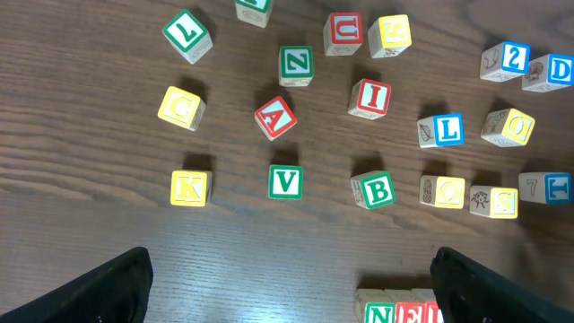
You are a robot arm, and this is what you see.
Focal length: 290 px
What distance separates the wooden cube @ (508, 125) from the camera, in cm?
Approximately 28.9 centimeters.
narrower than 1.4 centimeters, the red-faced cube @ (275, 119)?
Nope
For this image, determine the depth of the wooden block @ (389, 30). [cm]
It's 27.6 centimeters away.
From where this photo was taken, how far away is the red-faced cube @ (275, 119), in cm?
26.4 centimeters.
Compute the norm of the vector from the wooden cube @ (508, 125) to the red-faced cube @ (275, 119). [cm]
Just about 23.4 centimeters.
